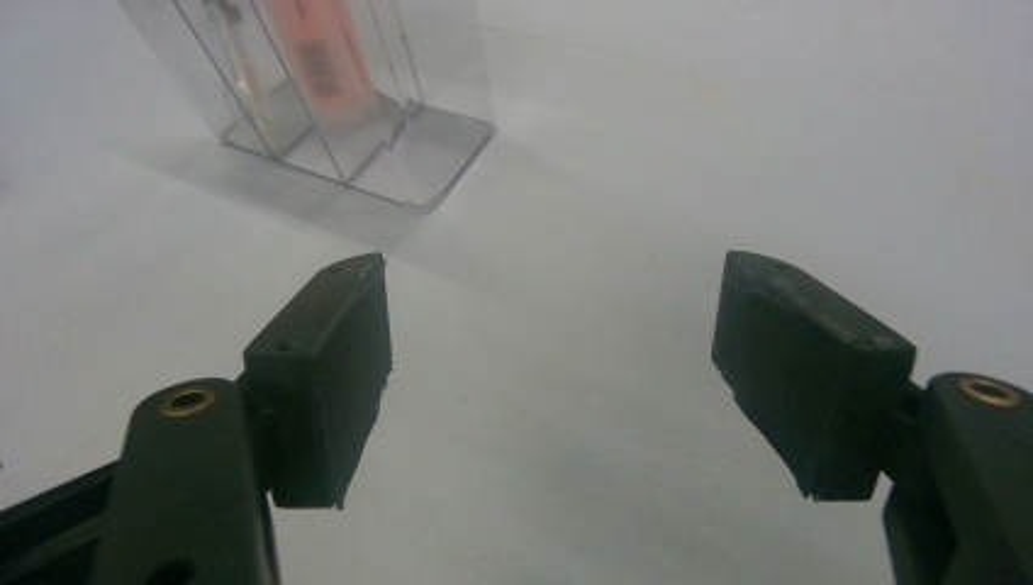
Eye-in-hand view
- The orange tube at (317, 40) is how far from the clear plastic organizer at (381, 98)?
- 0.9 inches
